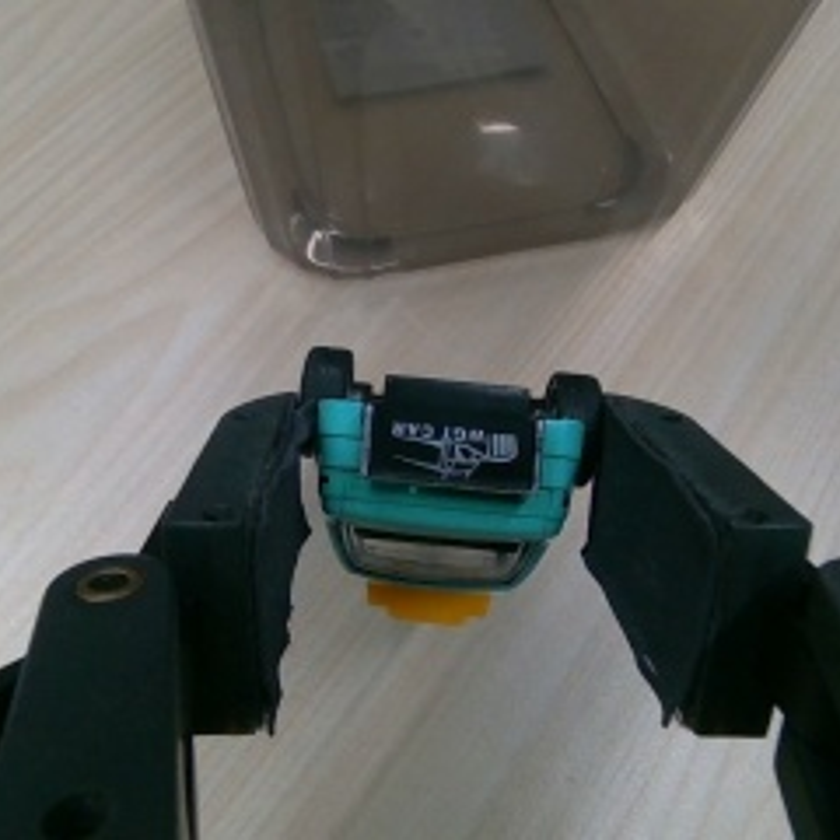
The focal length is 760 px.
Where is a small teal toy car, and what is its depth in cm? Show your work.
Location: (453, 460)
Edge pixels: (319, 461), (573, 489)
Size in pixels = sqrt((573 - 319)^2 + (489 - 461)^2) = 256 px
Actual size ≈ 3.5 cm
Distance from the camera = focal length * actual size / size in pixels = 760 * 3.5 / 256 = 10.4 cm
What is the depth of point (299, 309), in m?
0.21
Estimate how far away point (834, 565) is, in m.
0.07
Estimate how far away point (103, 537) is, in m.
0.18
